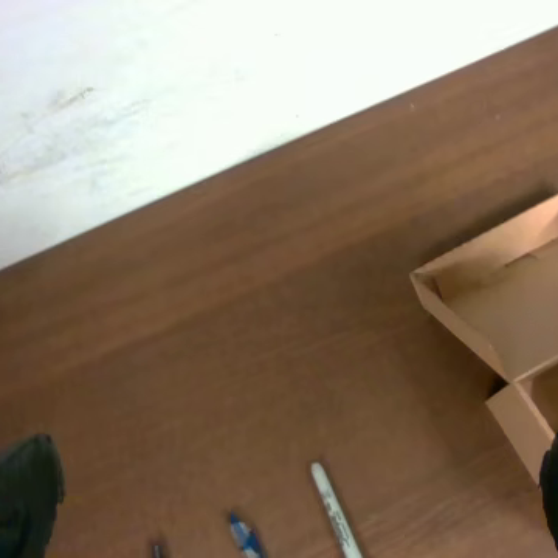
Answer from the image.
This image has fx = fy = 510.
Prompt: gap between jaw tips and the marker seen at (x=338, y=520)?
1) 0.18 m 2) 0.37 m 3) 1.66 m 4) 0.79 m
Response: 2

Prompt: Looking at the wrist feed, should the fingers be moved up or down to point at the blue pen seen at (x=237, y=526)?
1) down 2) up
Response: 1

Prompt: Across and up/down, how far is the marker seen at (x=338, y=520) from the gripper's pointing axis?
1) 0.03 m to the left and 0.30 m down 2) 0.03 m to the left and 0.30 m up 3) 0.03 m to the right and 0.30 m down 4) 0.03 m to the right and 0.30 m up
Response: 3

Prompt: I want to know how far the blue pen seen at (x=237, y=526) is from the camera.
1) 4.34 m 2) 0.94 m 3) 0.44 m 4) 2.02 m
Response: 3

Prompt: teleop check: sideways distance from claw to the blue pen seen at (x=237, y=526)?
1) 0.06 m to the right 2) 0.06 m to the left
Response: 2

